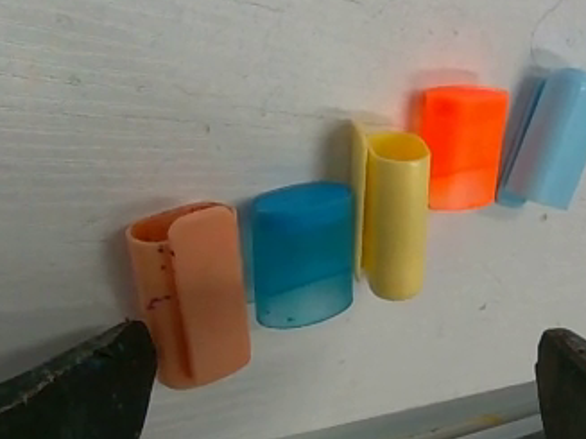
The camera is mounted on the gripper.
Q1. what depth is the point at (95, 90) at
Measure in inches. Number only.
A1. 5.6

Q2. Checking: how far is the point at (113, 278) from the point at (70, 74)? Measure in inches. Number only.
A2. 1.7

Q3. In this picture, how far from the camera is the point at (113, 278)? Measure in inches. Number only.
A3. 6.2

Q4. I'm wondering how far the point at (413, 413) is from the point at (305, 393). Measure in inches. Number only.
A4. 2.3

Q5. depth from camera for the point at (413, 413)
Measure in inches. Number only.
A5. 9.5

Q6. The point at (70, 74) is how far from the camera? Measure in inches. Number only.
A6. 5.4

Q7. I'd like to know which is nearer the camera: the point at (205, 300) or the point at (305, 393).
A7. point at (205, 300)

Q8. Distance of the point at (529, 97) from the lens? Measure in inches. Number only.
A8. 8.2

